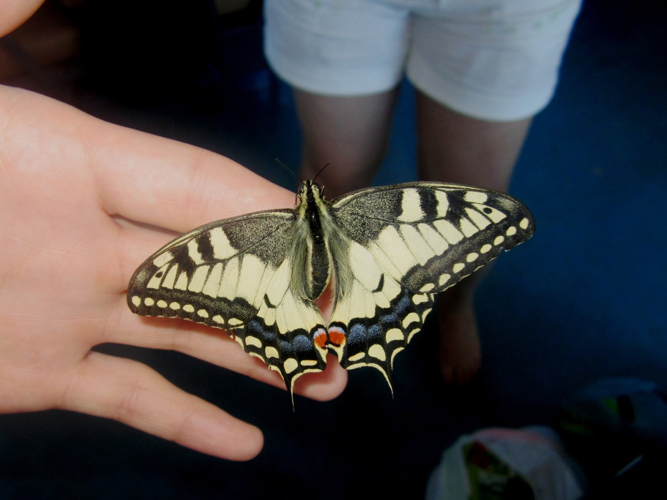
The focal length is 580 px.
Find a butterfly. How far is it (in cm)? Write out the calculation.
Pixel: (342, 254)
Endpoints: (133, 310), (531, 230)
Apparent size = sqrt((531 - 133)^2 + (310 - 230)^2) = 406 px
Actual size ≈ 7.3 cm
Depth = focal length * actual size / apparent size = 580 * 7.3 / 406 = 10.4 cm
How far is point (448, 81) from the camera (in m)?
0.118
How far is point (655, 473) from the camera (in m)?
0.104
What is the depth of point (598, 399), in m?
0.156
